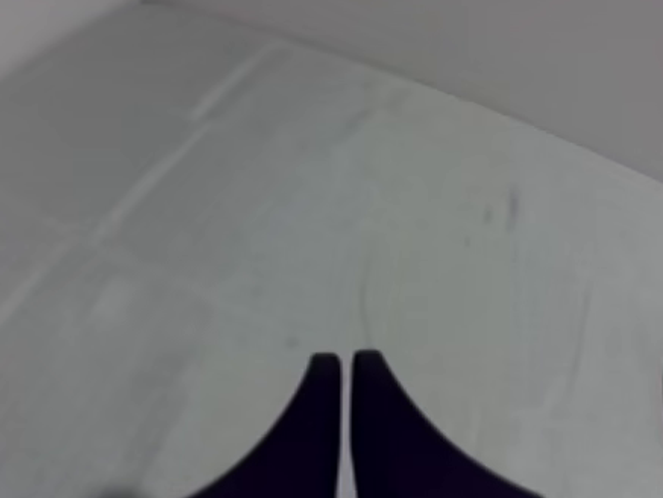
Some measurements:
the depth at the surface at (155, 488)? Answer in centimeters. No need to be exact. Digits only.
27
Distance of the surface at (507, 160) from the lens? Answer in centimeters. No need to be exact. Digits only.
58
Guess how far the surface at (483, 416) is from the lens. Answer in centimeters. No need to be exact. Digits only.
34
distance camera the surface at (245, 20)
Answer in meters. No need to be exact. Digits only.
0.67
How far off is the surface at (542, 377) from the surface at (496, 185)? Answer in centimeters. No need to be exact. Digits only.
22
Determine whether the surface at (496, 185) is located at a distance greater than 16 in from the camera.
Yes.
